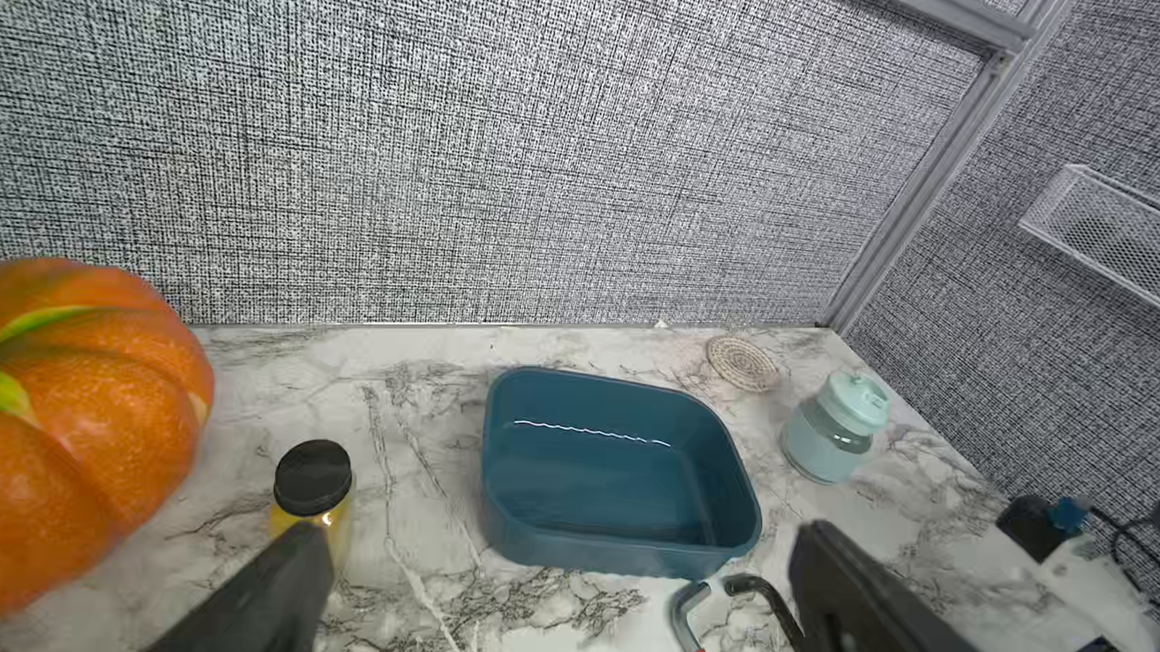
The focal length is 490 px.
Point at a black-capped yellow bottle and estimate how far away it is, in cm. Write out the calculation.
Position in the image: (313, 486)
Opposite edges: (273, 499), (350, 506)
Span in pixels = √((350 − 273)² + (506 − 499)²) = 77 px
True span ≈ 4.4 cm
Distance = focal length × true span / span in pixels = 490 × 4.4 / 77 = 28.0 cm
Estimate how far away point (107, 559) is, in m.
0.319
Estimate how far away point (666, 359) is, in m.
0.649
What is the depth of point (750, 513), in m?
0.422
